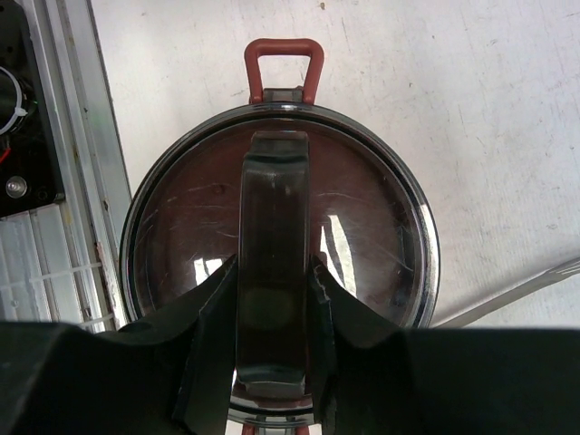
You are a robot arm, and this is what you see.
Farther one, the spot at pixel (484, 97) or the spot at pixel (386, 256)? -> the spot at pixel (484, 97)
Which object has the greater depth, the spot at pixel (181, 410) or the spot at pixel (227, 143)? -> the spot at pixel (227, 143)
Determine whether the spot at pixel (477, 136) is located at a distance greater than 20 centimeters from the camera. (yes/no) -> yes
Distance from camera to the spot at pixel (446, 319): does it exceed 40 centimeters? (yes/no) -> no
Distance from the spot at pixel (484, 97) to the spot at pixel (227, 143)? -> 25.2 centimeters
Please report the distance between the lens and the spot at pixel (198, 83). -> 32.1 centimeters
For the log: distance between the spot at pixel (446, 319) and the spot at pixel (181, 410)? -> 28.4 centimeters
If you measured straight from the spot at pixel (477, 136) to the spot at pixel (386, 256) with a ruler, what would you get? -> 20.7 centimeters
